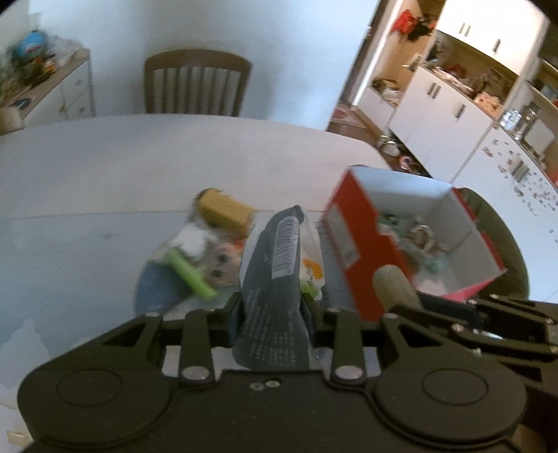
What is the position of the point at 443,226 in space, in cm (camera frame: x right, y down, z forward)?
(32.1, -2.4, 44.0)

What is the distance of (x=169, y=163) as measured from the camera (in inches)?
15.06

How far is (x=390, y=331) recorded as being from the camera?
0.262 feet

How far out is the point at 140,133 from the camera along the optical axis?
40.3 centimetres

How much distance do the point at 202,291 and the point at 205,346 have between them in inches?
7.58

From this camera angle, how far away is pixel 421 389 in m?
0.048

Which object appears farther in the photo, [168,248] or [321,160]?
[321,160]

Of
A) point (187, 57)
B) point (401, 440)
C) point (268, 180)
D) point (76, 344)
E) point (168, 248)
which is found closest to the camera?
point (401, 440)

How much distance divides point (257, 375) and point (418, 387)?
4.1cm

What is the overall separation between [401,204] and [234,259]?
1.050 feet

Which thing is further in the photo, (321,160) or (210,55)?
(210,55)

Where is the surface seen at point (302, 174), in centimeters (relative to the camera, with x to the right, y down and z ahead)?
(4.2, -11.9, 46.9)

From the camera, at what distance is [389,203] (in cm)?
41.9

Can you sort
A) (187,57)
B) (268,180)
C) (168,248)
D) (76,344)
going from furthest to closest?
(187,57) > (268,180) > (168,248) > (76,344)

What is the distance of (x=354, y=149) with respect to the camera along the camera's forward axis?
22.63 inches

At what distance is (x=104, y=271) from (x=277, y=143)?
1.376 feet

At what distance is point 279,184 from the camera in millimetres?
437

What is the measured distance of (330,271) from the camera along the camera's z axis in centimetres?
34.0

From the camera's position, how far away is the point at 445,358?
0.193 feet

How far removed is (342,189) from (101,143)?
409mm

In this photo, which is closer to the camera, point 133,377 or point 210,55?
point 133,377

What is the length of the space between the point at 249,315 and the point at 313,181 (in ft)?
1.237

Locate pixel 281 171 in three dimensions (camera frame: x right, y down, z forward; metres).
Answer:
(0.003, -0.120, 0.461)
